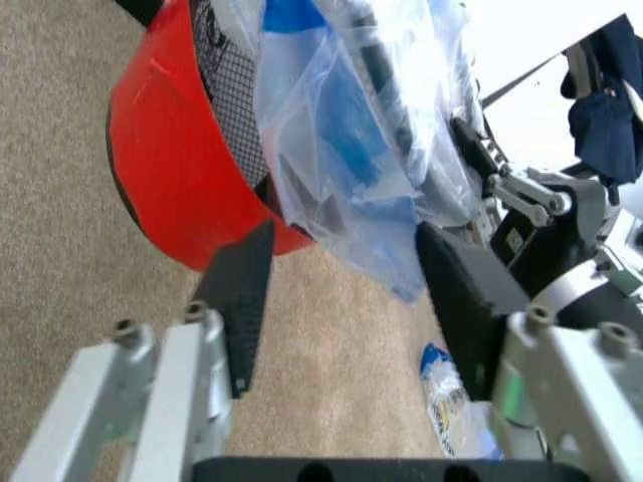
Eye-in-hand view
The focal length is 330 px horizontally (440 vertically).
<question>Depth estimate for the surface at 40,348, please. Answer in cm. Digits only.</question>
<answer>30.0</answer>
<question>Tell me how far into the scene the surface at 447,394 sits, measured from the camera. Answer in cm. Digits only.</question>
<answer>89.3</answer>
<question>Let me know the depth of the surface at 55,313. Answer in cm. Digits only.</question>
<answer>31.5</answer>
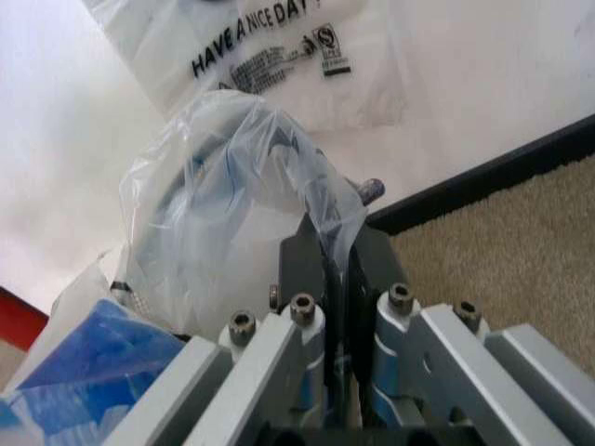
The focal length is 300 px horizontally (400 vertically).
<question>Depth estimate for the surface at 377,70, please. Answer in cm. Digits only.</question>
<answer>28.0</answer>
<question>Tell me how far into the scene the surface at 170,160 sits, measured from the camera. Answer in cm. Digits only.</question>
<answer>17.4</answer>
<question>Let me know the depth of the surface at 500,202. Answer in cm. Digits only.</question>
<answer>44.7</answer>
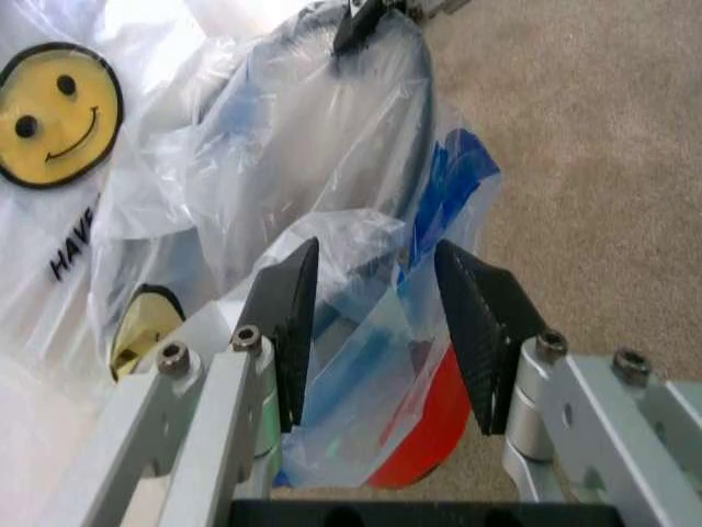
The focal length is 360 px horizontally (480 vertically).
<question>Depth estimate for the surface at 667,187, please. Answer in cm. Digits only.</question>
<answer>44.1</answer>
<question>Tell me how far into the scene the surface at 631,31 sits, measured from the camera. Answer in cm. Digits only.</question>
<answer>58.2</answer>
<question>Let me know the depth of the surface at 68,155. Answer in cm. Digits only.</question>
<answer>35.5</answer>
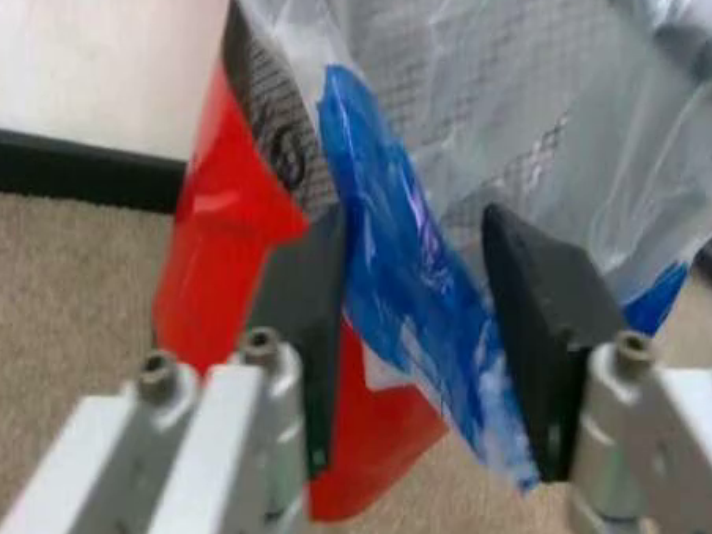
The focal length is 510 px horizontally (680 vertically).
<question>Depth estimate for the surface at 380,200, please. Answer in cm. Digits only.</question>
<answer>14.2</answer>
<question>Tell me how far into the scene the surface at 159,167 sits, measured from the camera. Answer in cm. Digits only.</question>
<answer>49.3</answer>
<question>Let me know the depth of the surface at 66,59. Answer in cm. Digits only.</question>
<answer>41.7</answer>
